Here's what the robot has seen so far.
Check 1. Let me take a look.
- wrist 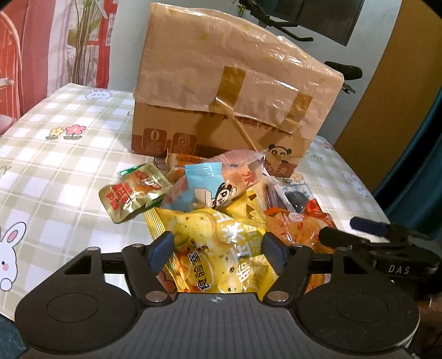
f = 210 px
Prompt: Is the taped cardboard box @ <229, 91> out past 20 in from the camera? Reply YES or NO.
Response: NO

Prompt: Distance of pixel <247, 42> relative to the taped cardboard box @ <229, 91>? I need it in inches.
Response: 2.8 in

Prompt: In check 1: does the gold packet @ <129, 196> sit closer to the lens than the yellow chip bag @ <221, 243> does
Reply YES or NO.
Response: NO

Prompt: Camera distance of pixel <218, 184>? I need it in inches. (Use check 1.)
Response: 7.0 in

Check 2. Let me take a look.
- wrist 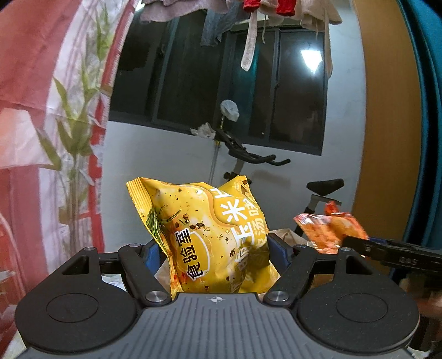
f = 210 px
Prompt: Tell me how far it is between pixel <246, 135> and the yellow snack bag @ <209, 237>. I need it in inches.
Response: 73.6 in

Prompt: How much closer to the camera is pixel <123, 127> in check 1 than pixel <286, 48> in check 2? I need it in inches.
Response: 46.6 in

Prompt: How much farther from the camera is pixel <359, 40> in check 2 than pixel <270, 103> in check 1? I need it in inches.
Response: 29.8 in

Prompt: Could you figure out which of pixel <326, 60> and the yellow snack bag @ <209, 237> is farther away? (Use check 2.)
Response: Pixel <326, 60>

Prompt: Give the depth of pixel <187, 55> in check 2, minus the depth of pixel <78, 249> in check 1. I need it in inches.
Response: 54.2 in

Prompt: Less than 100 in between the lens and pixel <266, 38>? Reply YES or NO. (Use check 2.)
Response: YES

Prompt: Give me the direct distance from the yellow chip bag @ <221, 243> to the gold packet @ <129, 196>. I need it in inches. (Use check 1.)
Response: 5.5 in

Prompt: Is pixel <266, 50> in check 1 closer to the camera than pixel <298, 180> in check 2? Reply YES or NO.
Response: YES

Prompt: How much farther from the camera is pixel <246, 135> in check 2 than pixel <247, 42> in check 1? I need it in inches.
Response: 66.4 in

